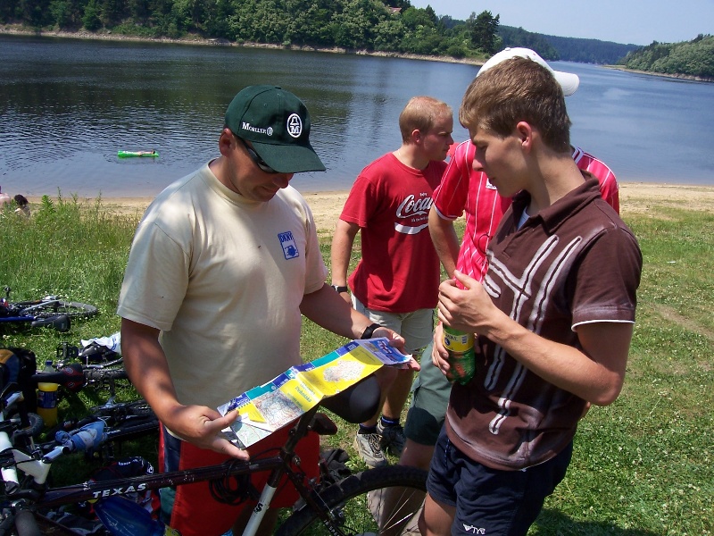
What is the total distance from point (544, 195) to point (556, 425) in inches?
31.6

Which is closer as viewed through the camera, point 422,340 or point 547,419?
point 547,419

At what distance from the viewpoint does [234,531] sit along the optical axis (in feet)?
9.40

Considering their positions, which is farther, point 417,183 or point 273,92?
point 417,183

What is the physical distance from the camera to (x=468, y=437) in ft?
7.44

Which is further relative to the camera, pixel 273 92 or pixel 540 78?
pixel 273 92

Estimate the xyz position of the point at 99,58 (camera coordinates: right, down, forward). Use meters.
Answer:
(-24.07, -19.56, 57.44)

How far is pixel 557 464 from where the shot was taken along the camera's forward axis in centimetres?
227

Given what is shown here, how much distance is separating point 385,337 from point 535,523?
1.77 m

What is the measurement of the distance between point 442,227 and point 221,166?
5.48 ft

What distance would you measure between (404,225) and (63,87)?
39.6m

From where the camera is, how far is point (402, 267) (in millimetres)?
4293

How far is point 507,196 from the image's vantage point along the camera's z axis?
2.13 meters

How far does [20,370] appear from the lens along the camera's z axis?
3.90m

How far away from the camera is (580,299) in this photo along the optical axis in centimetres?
187

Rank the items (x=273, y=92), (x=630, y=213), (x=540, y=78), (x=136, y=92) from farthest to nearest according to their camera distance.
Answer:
(x=136, y=92) → (x=630, y=213) → (x=273, y=92) → (x=540, y=78)

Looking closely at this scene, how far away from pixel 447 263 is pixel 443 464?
64.8 inches

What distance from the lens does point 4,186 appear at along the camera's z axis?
18.4 meters

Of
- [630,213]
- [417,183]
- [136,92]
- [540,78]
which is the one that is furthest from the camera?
[136,92]

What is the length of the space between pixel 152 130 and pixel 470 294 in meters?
28.7

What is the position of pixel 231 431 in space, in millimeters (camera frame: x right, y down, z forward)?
(-447, 583, 2189)

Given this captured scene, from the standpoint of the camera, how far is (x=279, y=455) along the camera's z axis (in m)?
2.50

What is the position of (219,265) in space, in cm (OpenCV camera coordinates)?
(-53, -1, 237)
